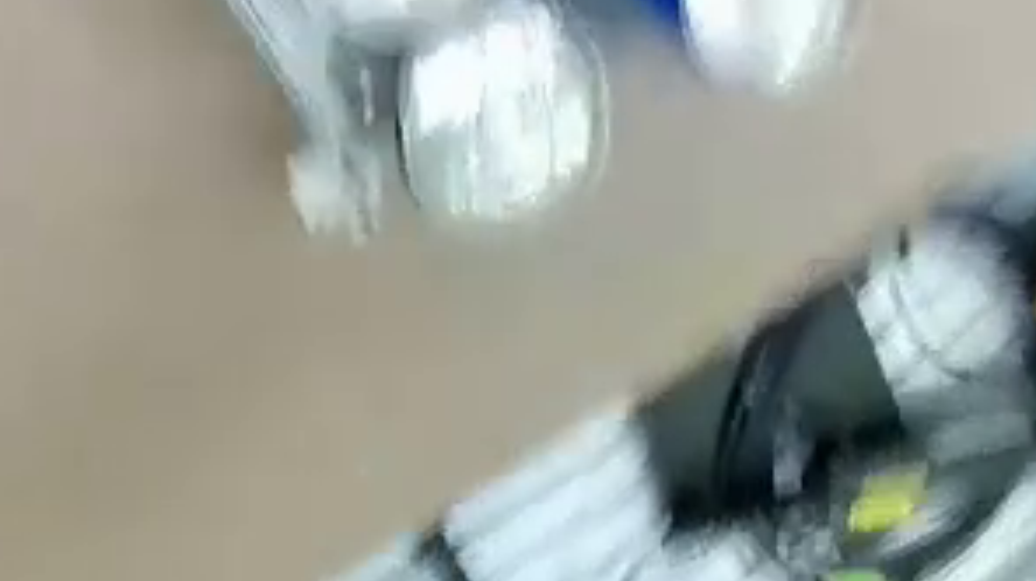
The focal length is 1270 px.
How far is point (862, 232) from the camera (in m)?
0.467
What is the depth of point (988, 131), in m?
0.466
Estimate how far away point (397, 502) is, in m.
0.463
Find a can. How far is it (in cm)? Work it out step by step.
Location: (502, 103)
Opposite edges: (408, 182), (593, 56)
Apparent size = √((593 − 408)² + (182 − 56)²) = 224 px
True size ≈ 5.4 cm
Depth = focal length × true size / apparent size = 1270 × 5.4 / 224 = 30.6 cm
